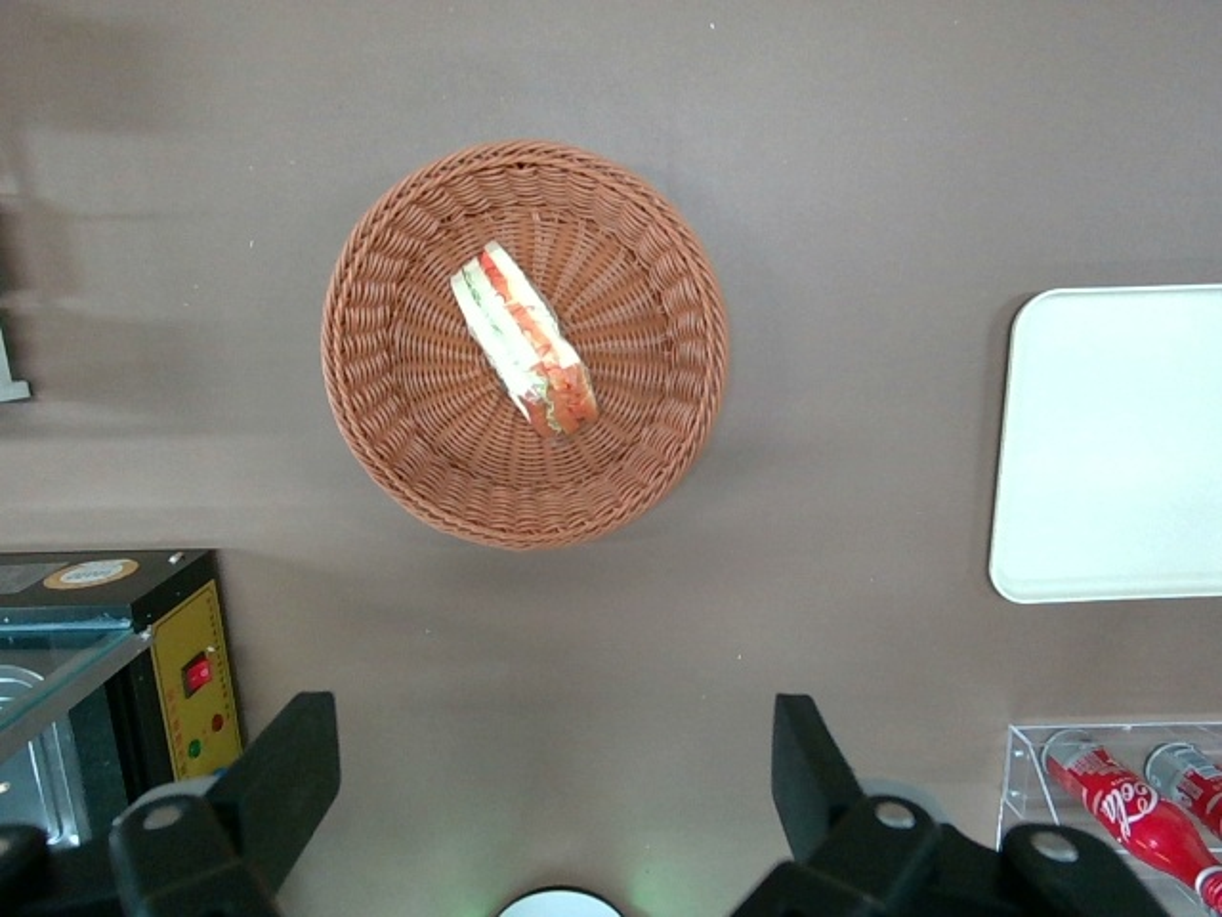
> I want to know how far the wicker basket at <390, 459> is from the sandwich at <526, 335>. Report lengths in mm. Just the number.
158
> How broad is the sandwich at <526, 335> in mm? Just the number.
54
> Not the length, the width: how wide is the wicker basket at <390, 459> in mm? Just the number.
294
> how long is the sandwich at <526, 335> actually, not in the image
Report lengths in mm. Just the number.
148
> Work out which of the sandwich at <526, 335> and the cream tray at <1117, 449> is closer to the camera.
sandwich
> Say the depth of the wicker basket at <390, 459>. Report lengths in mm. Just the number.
562
